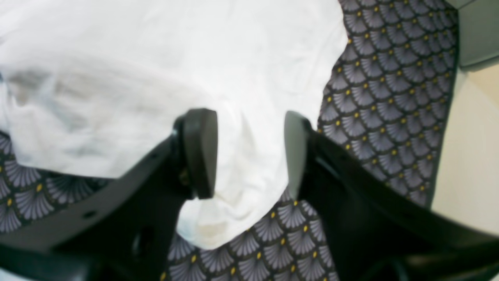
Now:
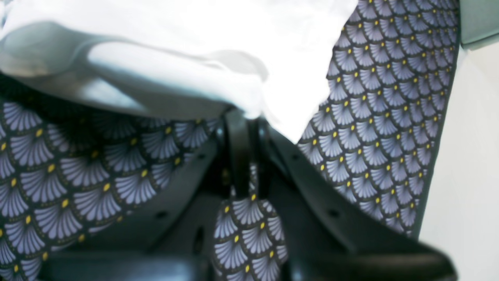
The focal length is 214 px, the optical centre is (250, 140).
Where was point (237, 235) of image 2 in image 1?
out of view
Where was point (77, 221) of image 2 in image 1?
out of view
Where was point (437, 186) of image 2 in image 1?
hidden
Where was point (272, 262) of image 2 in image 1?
out of view
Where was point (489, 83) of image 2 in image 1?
[491, 105]
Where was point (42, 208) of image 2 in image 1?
out of view
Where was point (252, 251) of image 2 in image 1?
out of view
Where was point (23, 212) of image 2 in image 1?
out of view
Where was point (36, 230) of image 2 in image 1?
out of view
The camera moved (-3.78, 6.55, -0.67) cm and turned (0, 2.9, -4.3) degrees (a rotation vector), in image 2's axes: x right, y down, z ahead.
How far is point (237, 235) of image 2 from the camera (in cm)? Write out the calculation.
In image 1: out of view, so can't triangulate
Depth by eye ≈ 19.6 cm
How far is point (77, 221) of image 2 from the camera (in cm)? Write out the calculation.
In image 1: out of view, so can't triangulate
Depth by eye ≈ 15.8 cm
